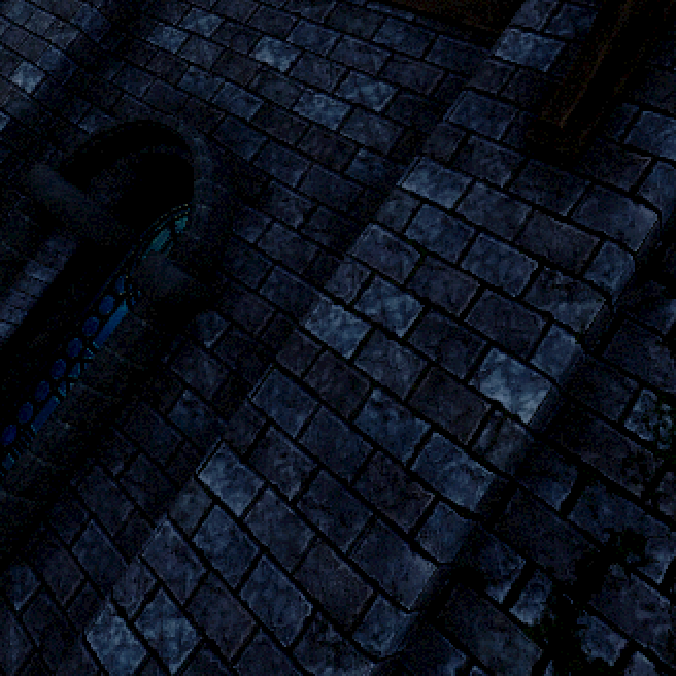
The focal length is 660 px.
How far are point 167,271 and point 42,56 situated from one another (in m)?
2.24

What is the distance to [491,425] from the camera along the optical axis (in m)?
2.40

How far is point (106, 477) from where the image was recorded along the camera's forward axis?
3411mm

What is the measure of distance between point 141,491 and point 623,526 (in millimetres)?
2129

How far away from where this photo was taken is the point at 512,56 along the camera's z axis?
2.77m

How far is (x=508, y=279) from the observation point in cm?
251

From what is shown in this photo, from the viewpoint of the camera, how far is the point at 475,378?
8.09 ft

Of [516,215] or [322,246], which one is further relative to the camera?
[322,246]

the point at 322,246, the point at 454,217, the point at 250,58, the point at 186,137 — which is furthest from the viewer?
the point at 250,58

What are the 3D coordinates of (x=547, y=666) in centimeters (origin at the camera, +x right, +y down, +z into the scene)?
(71, 109, 240)

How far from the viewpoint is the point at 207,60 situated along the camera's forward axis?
403 centimetres

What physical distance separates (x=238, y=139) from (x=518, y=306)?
2053mm

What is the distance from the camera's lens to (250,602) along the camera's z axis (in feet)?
8.55

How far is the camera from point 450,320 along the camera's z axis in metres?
2.57

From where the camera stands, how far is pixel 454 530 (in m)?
2.39

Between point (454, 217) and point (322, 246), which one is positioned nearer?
point (454, 217)

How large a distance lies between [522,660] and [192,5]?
4172 mm

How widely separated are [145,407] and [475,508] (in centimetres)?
179

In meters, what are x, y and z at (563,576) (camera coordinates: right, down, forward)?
(0.80, 0.82, 2.45)

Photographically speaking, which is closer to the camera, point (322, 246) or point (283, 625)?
point (283, 625)

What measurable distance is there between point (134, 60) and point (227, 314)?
218 centimetres

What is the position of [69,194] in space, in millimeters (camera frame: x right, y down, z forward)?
(-1599, -874, 3902)

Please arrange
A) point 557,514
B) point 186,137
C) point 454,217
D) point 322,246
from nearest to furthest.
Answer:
point 557,514 → point 454,217 → point 322,246 → point 186,137
